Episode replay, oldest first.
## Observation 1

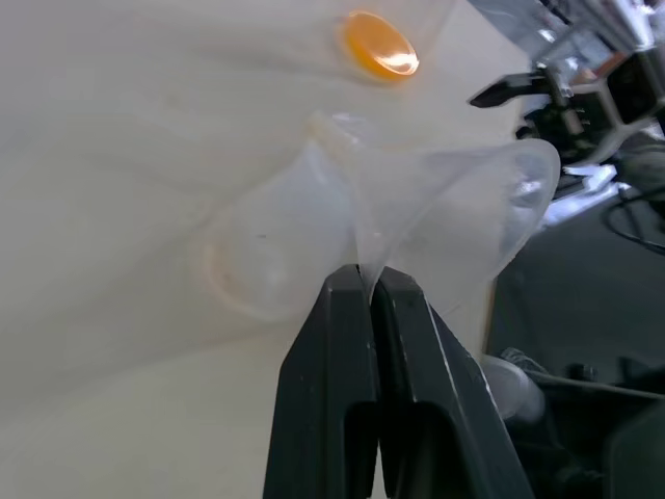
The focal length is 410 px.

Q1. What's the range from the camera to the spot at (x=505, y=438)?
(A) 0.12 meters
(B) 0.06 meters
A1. (B)

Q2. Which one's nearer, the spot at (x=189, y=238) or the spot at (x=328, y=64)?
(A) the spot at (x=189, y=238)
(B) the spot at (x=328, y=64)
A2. (A)

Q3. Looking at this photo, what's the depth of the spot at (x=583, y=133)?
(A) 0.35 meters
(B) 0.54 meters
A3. (A)

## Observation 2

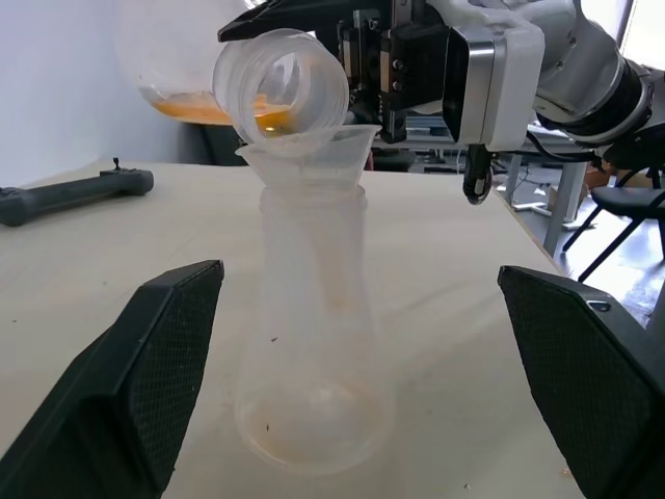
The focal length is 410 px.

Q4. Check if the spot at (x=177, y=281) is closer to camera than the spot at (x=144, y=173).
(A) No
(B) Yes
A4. (B)

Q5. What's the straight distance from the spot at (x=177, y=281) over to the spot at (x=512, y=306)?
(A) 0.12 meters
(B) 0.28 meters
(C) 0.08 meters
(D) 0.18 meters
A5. (C)

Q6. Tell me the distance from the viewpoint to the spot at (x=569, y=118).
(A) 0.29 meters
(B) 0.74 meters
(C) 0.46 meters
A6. (A)

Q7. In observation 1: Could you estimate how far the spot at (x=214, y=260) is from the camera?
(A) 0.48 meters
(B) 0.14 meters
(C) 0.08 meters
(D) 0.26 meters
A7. (D)

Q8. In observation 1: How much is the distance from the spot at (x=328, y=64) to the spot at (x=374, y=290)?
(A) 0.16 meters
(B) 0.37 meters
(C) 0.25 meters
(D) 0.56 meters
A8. (B)

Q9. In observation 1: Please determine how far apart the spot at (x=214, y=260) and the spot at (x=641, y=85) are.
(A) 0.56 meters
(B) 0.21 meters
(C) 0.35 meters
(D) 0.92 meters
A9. (C)

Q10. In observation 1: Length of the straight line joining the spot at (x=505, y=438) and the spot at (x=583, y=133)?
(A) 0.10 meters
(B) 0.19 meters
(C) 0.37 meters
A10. (C)

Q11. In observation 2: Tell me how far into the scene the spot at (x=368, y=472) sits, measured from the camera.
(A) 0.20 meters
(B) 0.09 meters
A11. (A)

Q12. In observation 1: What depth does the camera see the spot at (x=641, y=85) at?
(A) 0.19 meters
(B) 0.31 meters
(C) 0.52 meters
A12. (B)

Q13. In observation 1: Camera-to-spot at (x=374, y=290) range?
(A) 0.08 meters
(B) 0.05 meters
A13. (A)

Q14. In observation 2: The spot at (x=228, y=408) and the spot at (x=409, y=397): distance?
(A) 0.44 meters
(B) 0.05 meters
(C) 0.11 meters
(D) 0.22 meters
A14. (C)

